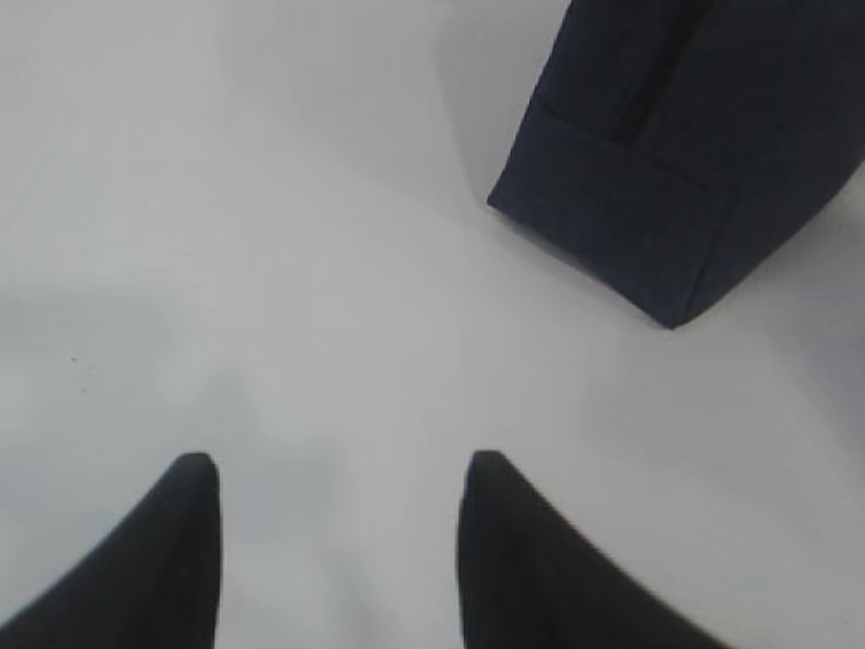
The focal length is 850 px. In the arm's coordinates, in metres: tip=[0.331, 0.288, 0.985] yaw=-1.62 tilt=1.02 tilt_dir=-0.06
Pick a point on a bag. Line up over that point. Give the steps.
Bag: at (696, 109)
Where the gripper would land: below the image
Offset right in the image: about 0.158 m
Offset up in the image: about 0.237 m
Image right, in the arm's axes = (cos(yaw), sin(yaw)) = (cos(-1.62), sin(-1.62)) = (-0.049, -0.999)
Image up, in the arm's axes = (-sin(yaw), cos(yaw)) = (0.999, -0.049)
Move = offset right * image right + offset up * image up = 0.158 * (-0.049, -0.999) + 0.237 * (0.999, -0.049) = (0.229, -0.169) m
Target = tip + move = (0.331, 0.288) + (0.229, -0.169) = (0.560, 0.119) m
Distance to move = sqrt(0.229^2 + (-0.169)^2) = 0.285 m
Lined up before the move (within 0.02 m)? 0.285 >= 0.02, so no
